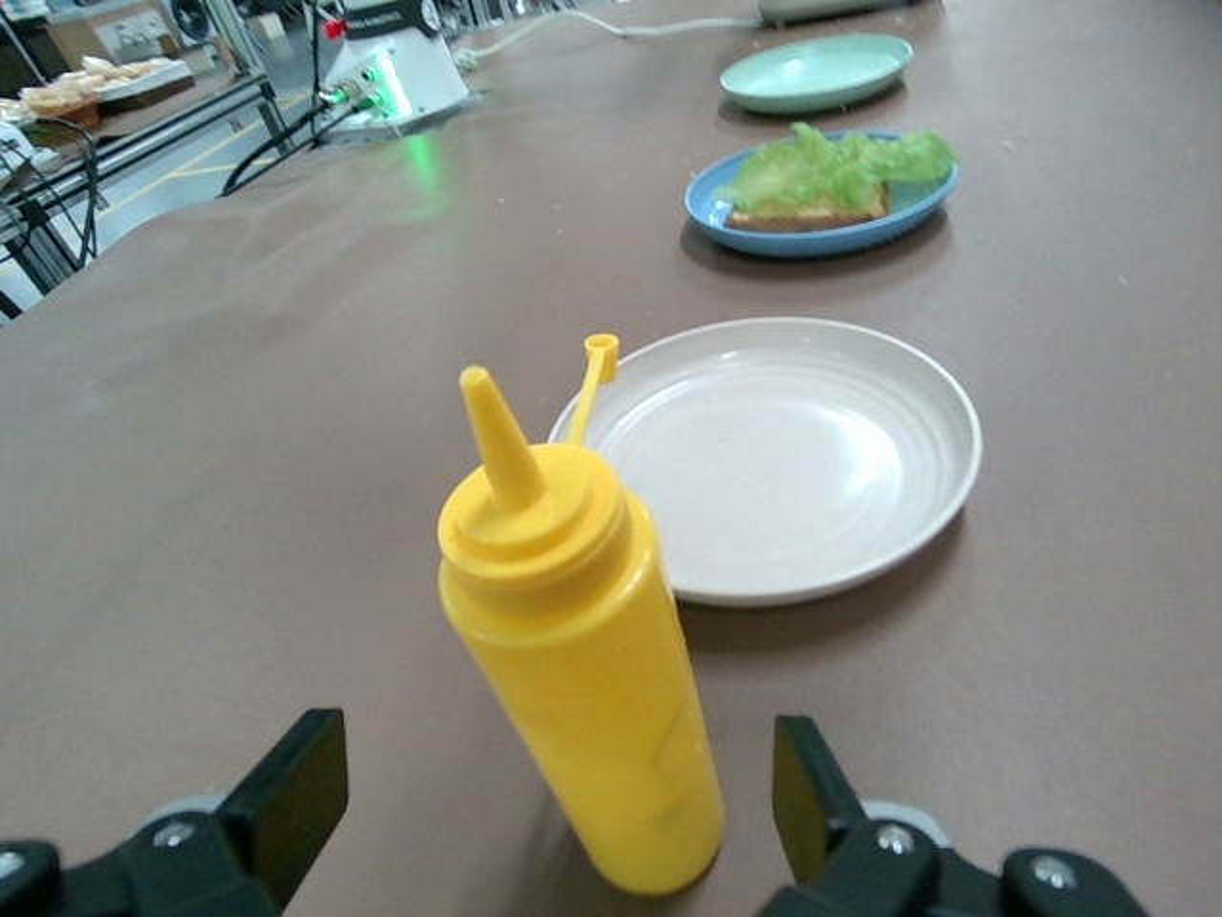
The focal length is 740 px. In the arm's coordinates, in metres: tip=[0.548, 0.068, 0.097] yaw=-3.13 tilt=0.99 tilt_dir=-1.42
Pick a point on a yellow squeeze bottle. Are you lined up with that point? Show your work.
Yellow squeeze bottle: pixel (558, 600)
Where the gripper would land if lowered vertically: (567, 730)
Offset right in the picture ~ 0.008 m
Offset up in the picture ~ 0.005 m
Picture right, in the arm's axes = (cos(yaw), sin(yaw)) = (cos(-3.13), sin(-3.13)) = (-1.000, -0.012)
Picture up, in the arm's axes = (-sin(yaw), cos(yaw)) = (0.012, -1.000)
Move = offset right * picture right + offset up * picture up = 0.008 * (-1.000, -0.012) + 0.005 * (0.012, -1.000) = (-0.008, -0.005) m
Target = tip + move = (0.548, 0.068) + (-0.008, -0.005) = (0.540, 0.063) m
Length of the move = sqrt((-0.008)**2 + (-0.005)**2) = 0.009 m
Lined up (within 0.02 m)? 0.009 < 0.02, so yes
